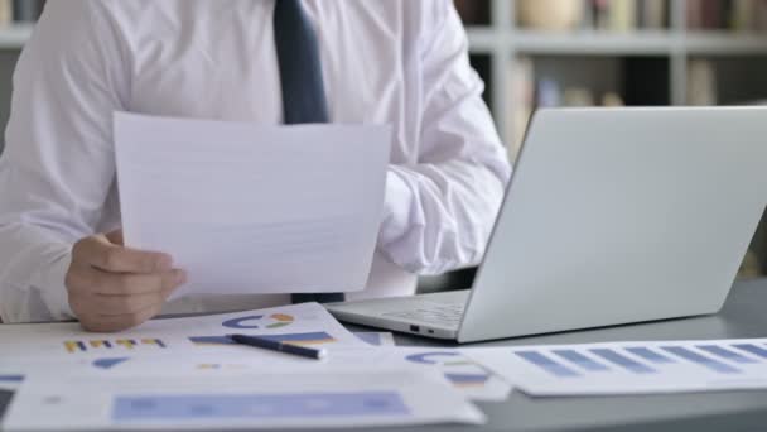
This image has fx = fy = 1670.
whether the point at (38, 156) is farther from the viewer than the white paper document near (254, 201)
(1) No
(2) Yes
2
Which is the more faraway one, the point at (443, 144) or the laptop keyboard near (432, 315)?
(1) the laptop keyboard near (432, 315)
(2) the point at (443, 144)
2
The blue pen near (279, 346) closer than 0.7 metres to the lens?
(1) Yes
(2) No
2
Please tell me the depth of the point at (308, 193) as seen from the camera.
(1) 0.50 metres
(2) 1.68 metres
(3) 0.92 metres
2
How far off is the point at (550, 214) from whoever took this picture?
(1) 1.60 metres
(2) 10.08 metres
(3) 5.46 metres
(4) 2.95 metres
1
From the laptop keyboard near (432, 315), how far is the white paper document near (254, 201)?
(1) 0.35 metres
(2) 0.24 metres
2
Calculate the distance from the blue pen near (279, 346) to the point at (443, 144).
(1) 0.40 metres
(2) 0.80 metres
2
